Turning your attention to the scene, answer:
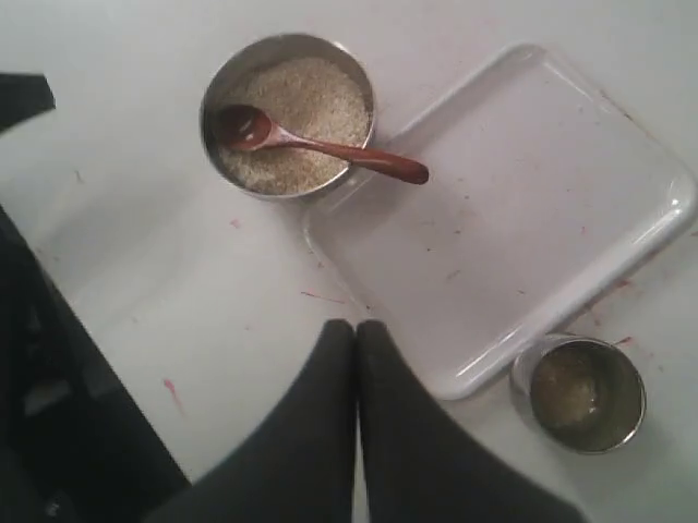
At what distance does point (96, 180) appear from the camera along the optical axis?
482 mm

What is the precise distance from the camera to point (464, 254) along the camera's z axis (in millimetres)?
425

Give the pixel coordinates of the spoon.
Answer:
[327, 150]

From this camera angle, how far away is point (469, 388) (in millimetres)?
396

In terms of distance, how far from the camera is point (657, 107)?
0.44 metres

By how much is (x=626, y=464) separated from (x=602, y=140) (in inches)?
9.60

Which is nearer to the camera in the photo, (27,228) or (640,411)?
(640,411)

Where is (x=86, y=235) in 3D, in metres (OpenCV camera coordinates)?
(-0.226, 0.001, 0.469)

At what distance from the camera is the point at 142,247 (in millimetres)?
459

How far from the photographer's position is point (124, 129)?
494 millimetres

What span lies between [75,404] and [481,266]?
1.174ft

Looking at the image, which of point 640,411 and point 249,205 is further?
point 249,205

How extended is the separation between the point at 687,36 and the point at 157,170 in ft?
1.53

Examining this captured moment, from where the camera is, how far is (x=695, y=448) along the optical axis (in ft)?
1.22

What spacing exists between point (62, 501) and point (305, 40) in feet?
1.33

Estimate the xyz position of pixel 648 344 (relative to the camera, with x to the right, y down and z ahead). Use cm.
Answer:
(21.8, 8.0, 39.3)

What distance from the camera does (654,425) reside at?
0.38 meters
